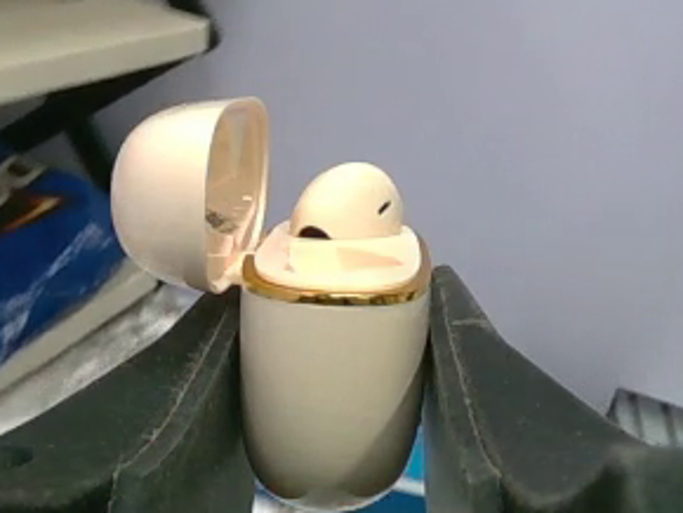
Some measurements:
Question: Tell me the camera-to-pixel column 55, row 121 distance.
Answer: About 75 centimeters.

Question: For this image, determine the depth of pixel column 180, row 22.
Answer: About 64 centimeters.

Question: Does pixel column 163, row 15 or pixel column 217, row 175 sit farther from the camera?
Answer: Pixel column 163, row 15.

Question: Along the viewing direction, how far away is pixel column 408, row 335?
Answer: About 12 centimeters.

